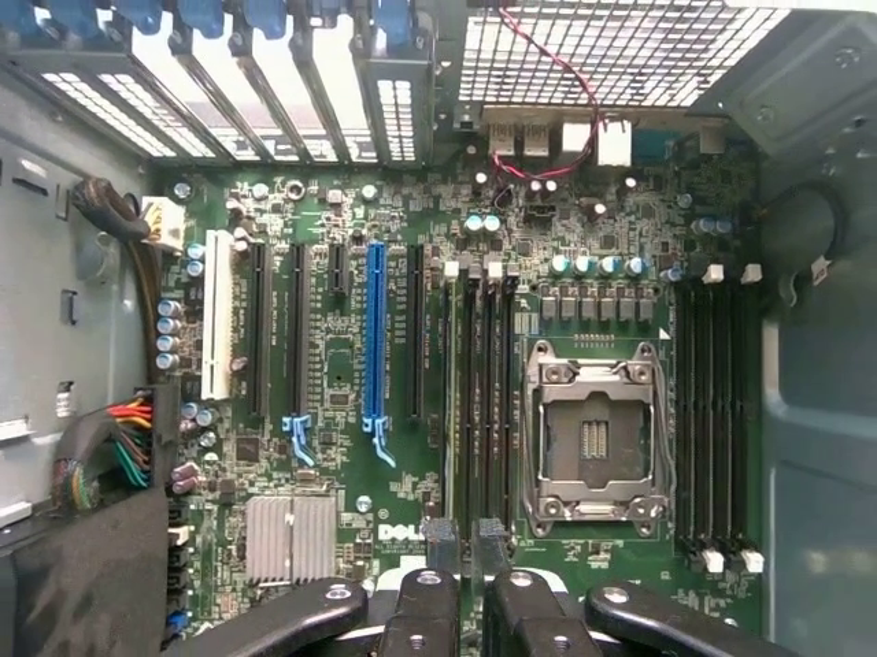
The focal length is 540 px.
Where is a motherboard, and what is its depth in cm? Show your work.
Location: (455, 341)
Endpoints: (182, 395), (756, 387)
Size in the image = sqrt((756 - 182)**2 + (395 - 387)**2) = 574 px
Physical size ~ 30.7 cm
Distance from the camera = focal length * physical size / size in the image = 540 * 30.7 / 574 = 28.9 cm
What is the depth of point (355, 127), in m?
0.245
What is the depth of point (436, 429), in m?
0.287
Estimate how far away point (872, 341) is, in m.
0.223
